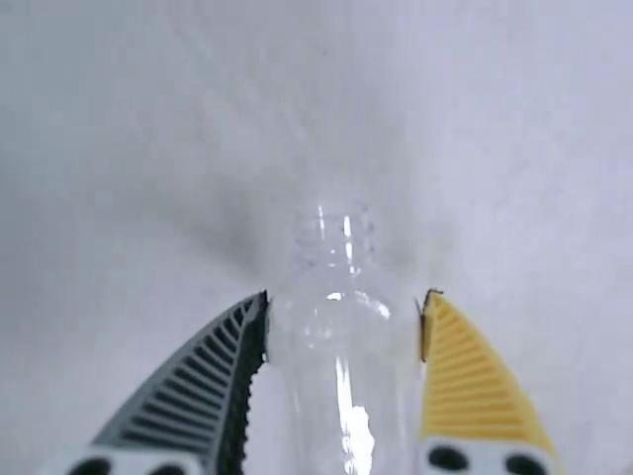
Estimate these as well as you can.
From the camera's viewpoint, the farther of the surface at column 353, row 203 and the surface at column 226, row 343 is the surface at column 353, row 203.
The surface at column 425, row 55 lies at roughly 5.0 inches from the camera.
Along the camera's viewing axis, the surface at column 105, row 142 is 5.2 inches out.
In this photo, of the surface at column 91, row 427 and the surface at column 116, row 116, the one closer to the camera is the surface at column 116, row 116.
The range from the camera to the surface at column 473, row 175 is 5.3 inches.
The estimated distance from the surface at column 353, row 203 to the surface at column 105, row 142 is 3.0 inches.
